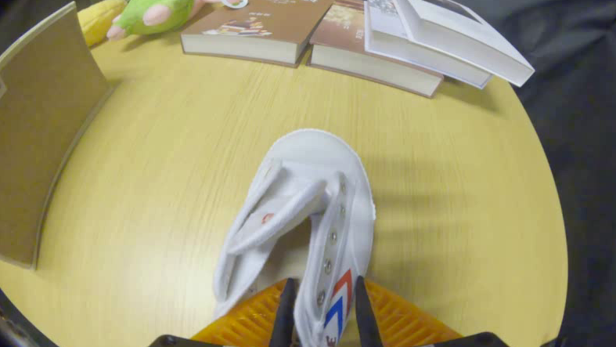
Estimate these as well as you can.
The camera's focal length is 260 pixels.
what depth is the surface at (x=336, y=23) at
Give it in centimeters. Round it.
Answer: 31
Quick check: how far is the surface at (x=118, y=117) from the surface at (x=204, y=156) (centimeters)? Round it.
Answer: 14
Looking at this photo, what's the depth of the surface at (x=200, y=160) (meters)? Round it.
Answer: 0.22
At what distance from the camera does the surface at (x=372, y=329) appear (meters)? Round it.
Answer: 0.09
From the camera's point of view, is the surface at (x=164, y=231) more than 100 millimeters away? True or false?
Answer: true
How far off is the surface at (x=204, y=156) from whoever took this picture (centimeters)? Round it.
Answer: 23
